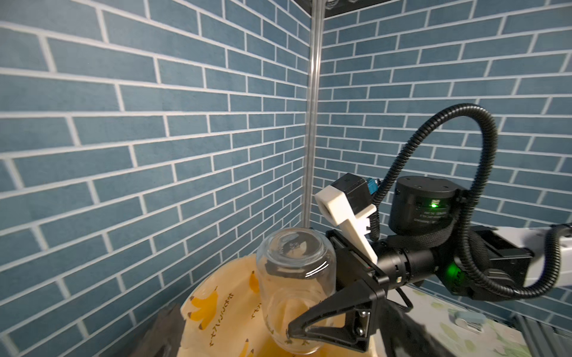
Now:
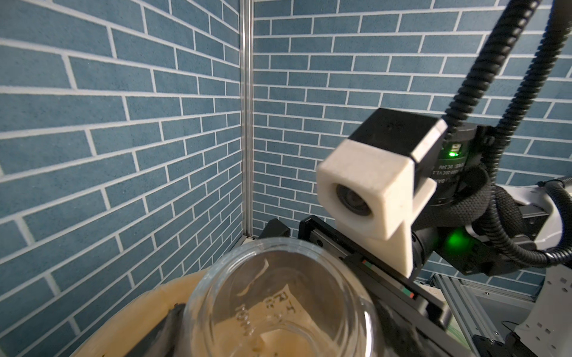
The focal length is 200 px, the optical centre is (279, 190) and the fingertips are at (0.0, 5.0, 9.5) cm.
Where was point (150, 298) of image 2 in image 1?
[237, 263]
